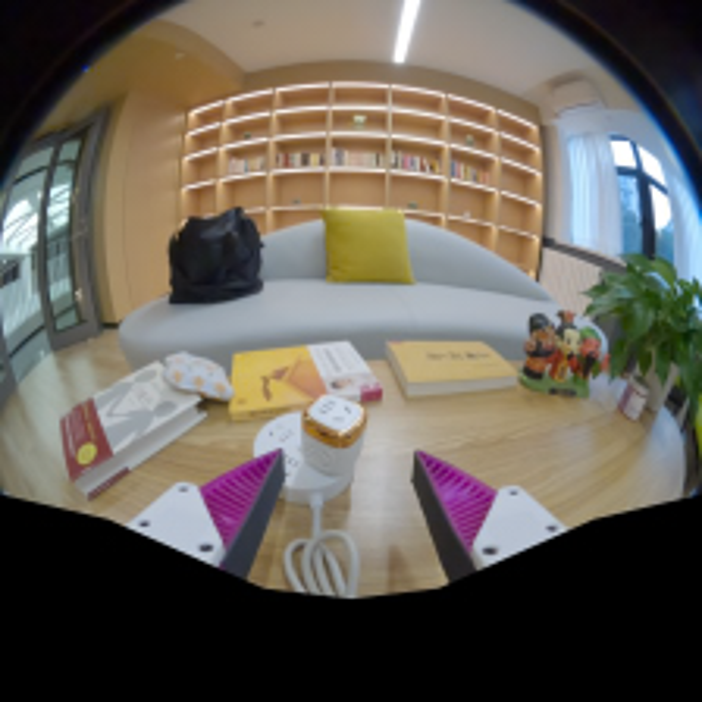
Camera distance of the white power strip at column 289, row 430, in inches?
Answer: Estimated at 10.4 inches.
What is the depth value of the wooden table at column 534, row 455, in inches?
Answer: 10.2 inches from the camera.
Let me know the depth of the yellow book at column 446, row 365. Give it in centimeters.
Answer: 40.8 centimeters from the camera.
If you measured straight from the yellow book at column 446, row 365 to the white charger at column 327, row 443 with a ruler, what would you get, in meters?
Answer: Approximately 0.274 meters.
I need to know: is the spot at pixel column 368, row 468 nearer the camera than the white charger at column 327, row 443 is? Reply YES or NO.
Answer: NO
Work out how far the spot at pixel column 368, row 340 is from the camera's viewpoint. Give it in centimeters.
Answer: It's about 79.0 centimeters away.
